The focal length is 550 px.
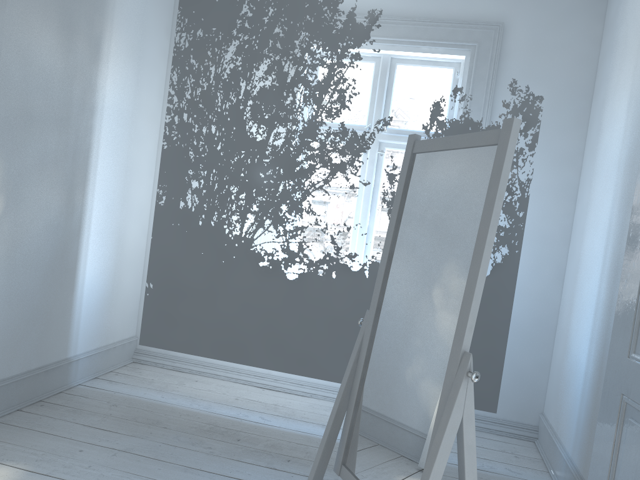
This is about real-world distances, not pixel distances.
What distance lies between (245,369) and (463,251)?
2.66 metres

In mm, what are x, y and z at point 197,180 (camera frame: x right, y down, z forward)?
(-736, -419, 3320)

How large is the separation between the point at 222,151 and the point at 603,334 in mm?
2234

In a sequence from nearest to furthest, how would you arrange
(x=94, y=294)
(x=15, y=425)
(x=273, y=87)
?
(x=15, y=425) < (x=273, y=87) < (x=94, y=294)

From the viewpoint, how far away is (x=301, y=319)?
10.5 ft

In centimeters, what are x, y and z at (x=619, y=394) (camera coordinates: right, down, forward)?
(93, 45, 172)

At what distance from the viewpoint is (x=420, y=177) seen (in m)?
1.73

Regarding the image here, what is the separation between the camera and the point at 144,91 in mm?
3674

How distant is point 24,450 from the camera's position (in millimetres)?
2435

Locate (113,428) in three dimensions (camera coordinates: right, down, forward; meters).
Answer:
(-1.04, 0.90, 2.79)

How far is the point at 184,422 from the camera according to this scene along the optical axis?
2996mm

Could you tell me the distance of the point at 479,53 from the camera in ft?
11.3

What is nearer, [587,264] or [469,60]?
[587,264]

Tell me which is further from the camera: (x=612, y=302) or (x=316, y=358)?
(x=316, y=358)

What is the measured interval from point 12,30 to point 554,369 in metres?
3.40

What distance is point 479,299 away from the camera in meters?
1.39

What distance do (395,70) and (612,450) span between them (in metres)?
2.70

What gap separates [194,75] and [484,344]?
2281mm

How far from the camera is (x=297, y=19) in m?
3.17

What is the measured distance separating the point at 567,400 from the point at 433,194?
189cm

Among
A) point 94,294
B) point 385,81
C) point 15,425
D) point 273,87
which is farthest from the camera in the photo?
point 385,81

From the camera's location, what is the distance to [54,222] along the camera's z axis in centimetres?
299
